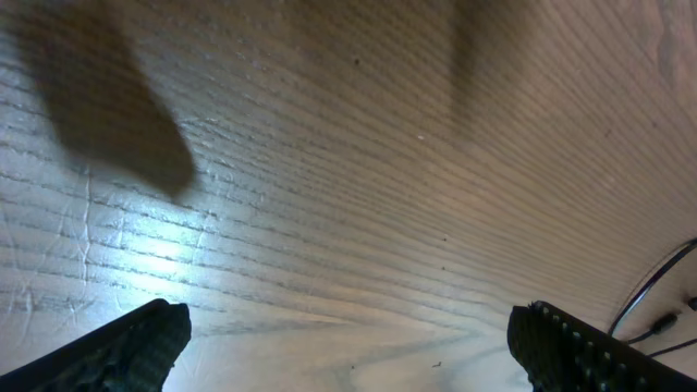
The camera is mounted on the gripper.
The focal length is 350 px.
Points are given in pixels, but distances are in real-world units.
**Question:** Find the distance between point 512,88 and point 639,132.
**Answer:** 4.3 inches

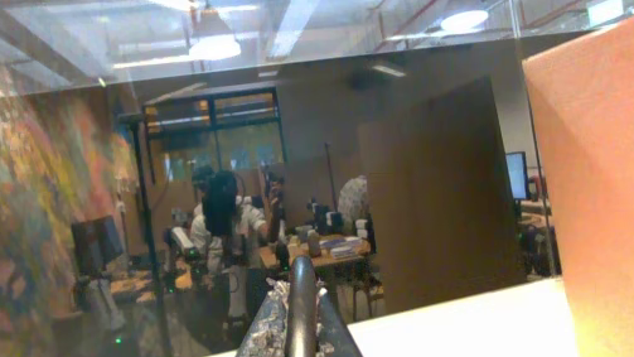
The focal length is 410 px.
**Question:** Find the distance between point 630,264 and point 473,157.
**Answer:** 11.4 inches

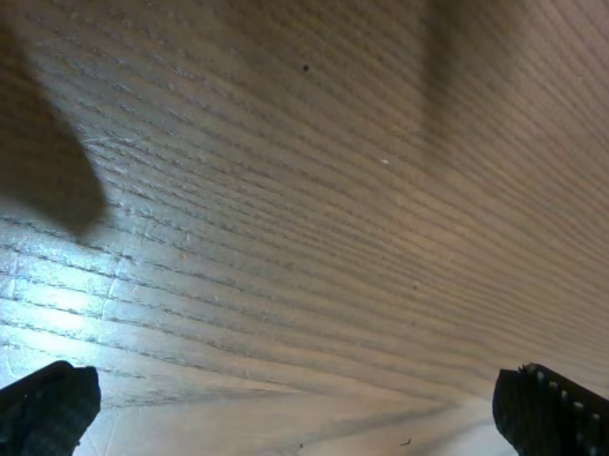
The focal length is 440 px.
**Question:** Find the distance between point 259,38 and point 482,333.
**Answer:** 6.9 inches

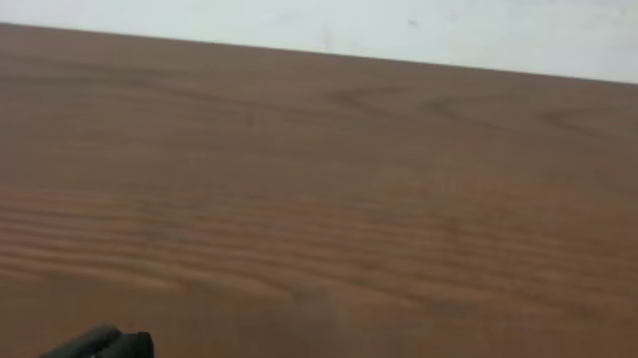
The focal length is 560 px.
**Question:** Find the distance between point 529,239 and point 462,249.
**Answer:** 2.0 inches

